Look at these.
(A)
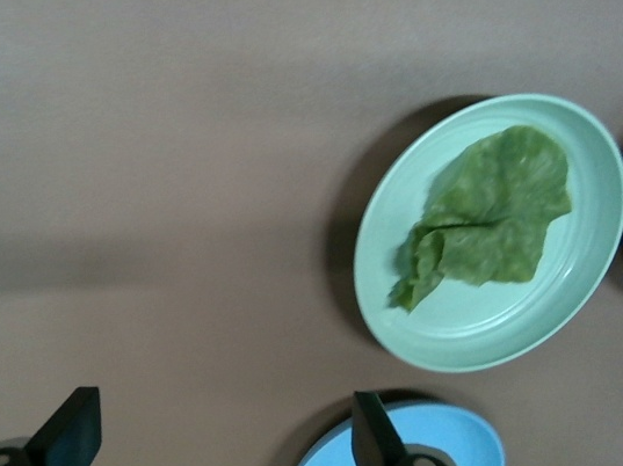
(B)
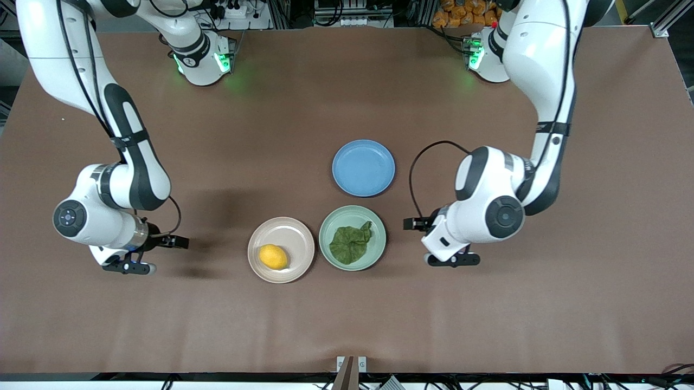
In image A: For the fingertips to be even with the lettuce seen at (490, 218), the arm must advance 148 millimeters.
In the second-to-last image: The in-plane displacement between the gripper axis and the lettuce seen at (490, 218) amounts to 170 millimeters to the right and 68 millimeters up.
